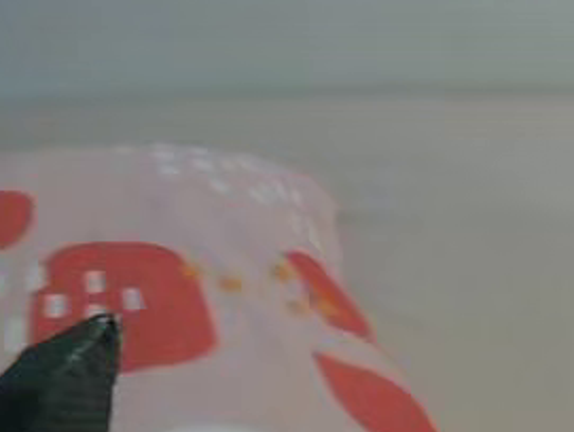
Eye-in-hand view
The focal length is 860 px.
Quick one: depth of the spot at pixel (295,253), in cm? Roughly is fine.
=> Approx. 41 cm.
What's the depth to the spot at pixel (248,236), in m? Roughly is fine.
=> Approx. 0.41 m.
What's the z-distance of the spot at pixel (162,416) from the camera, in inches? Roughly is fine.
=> Approx. 11 in.
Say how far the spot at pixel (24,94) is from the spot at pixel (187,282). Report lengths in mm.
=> Approx. 538 mm.
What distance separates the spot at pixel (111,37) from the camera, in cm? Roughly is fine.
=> Approx. 81 cm.
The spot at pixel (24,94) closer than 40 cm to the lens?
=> Nope.
